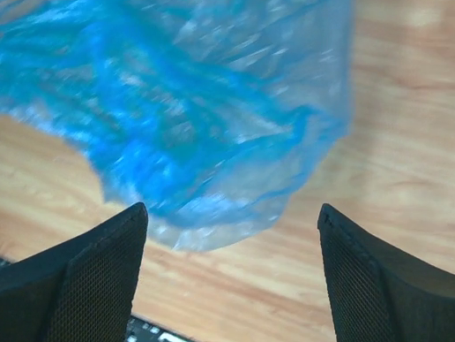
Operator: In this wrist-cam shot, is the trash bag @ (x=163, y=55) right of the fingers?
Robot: nope
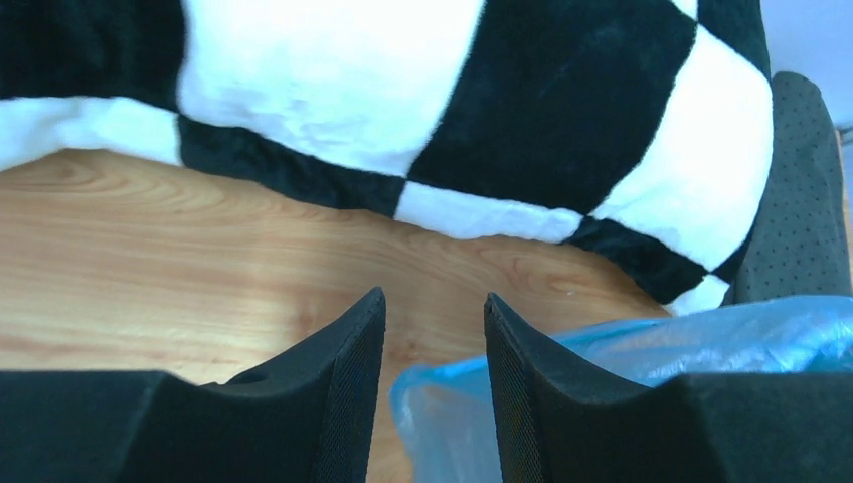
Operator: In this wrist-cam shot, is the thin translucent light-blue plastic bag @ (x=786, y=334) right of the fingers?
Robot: yep
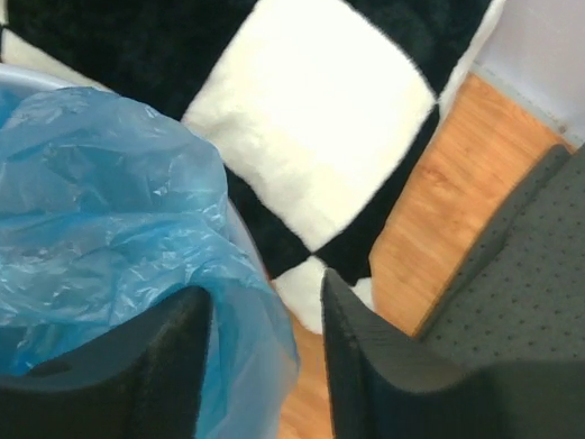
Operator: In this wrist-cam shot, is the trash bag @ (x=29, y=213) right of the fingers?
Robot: nope
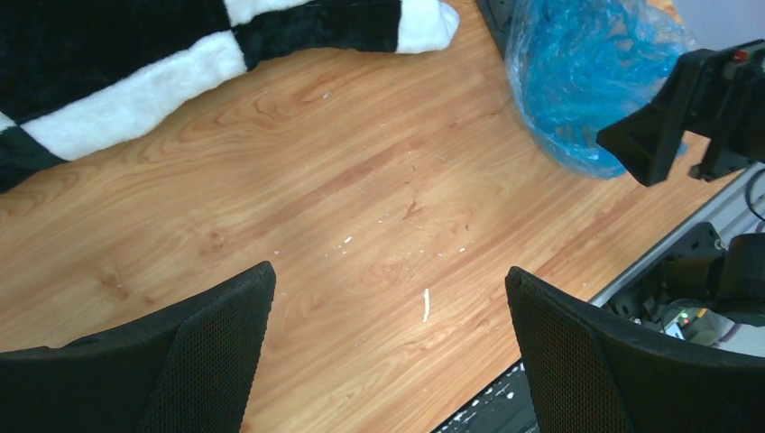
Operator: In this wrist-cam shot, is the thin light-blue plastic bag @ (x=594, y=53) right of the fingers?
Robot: yep
